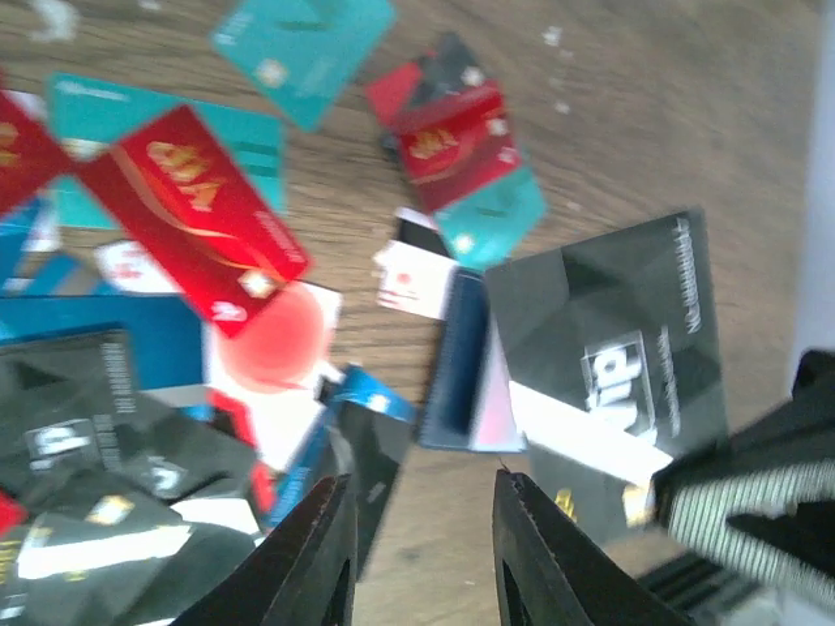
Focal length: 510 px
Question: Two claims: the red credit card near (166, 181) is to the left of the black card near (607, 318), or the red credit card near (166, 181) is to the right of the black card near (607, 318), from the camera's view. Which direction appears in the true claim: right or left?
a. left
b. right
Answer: a

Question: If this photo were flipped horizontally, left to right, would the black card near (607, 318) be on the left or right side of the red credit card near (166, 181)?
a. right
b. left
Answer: b

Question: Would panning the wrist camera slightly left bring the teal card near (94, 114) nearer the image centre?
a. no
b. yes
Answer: b

